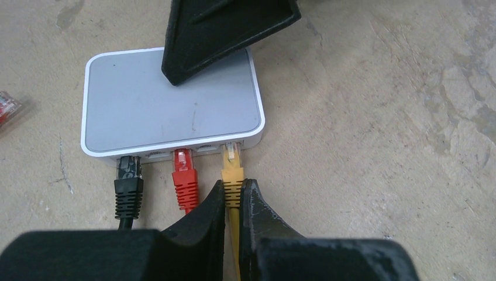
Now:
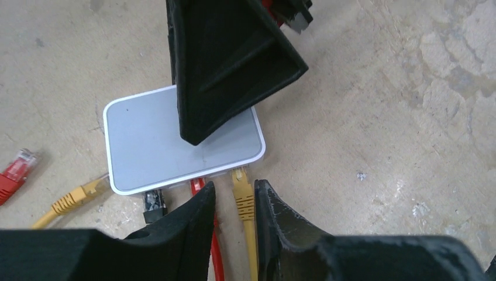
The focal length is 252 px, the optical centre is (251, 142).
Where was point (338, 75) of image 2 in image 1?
[356, 114]
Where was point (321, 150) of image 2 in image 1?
[340, 207]
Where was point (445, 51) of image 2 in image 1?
[470, 88]
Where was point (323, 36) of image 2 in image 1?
[337, 67]
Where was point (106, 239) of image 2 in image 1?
on the gripper
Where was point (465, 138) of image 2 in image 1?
out of view
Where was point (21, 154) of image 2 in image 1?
out of view
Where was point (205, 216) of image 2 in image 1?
on the gripper
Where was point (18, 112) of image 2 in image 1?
out of view
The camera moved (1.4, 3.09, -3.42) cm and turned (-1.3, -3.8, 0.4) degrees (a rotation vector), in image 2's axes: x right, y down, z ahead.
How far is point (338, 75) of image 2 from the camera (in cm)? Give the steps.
Same point in image 1: (356, 114)
Lens distortion: small
Corrected for the turn = (356, 114) rotated by (1.3, 3.8, -0.4) degrees = (376, 106)
Shift in x = 376 − 338 = 38 px
Pixels from centre = 376 − 251 = 125 px
Depth = (focal length × move right − pixels from centre × move ahead) / shift = (252 × 1.4 − 125 × (-3.42)) / 38 = (352.8 − (-427.5)) / 38 = 780.3 / 38 = 20.5 cm
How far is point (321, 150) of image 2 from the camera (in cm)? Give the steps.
Same point in image 1: (340, 207)
Lens distortion: small
Corrected for the turn = (340, 207) rotated by (1.3, 3.8, -0.4) degrees = (359, 202)
Shift in y = 202 − 150 = 52 px
Pixels from centre = 202 − 142 = 60 px
Depth = (focal length × move down − pixels from centre × move ahead) / shift = (252 × 3.09 − 60 × (-3.42)) / 52 = (778.68 − (-205.2)) / 52 = 983.88 / 52 = 18.9 cm
